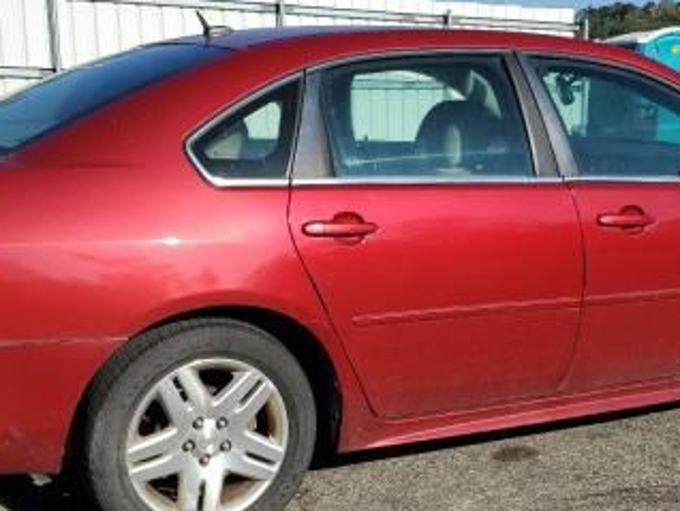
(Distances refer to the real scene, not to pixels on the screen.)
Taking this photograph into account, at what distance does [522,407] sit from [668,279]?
0.70 metres

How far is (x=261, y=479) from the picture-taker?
3.22 metres

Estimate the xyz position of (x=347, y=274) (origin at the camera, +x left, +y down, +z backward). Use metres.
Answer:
(-0.02, 0.06, -3.22)

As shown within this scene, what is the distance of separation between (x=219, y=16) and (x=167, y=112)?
35.4 ft

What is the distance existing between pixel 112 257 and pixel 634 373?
1.99 meters

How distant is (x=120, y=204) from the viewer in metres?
2.94

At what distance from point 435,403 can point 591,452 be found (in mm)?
868

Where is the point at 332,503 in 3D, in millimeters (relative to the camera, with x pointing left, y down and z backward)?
(25, 837, -3555)

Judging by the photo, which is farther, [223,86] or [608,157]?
[608,157]

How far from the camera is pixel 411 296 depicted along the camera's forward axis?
10.9ft

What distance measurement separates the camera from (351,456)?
3971 mm

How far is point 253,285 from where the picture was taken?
10.0 ft

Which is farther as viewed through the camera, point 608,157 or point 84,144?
point 608,157

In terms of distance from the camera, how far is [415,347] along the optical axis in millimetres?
3380

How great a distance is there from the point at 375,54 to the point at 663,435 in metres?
1.94

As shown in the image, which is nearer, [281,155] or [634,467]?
[281,155]

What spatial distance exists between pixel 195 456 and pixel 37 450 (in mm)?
447

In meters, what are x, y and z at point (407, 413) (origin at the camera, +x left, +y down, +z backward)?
(-0.22, 0.52, -3.47)

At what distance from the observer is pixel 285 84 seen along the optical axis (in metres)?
3.31

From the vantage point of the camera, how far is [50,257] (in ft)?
9.33

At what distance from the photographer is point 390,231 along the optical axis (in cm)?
328
